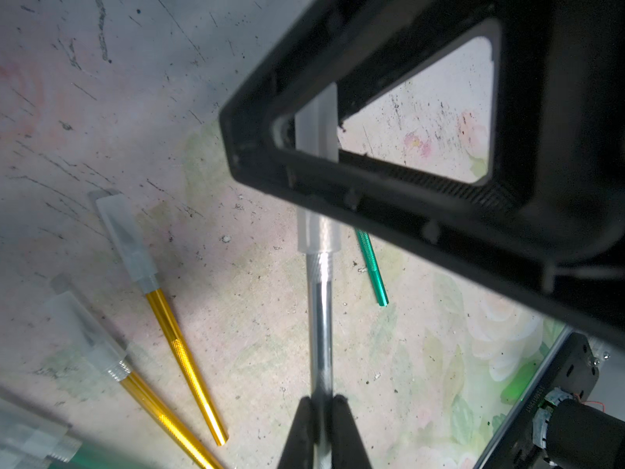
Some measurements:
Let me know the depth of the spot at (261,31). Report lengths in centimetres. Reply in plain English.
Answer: It's roughly 16.3 cm from the lens.
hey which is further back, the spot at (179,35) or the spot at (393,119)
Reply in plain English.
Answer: It would be the spot at (393,119).
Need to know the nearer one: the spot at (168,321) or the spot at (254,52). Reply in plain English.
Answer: Looks like the spot at (168,321).
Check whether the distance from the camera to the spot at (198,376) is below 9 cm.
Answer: no
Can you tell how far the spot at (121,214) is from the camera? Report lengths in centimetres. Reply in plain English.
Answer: The camera is 13.0 cm from the spot at (121,214).
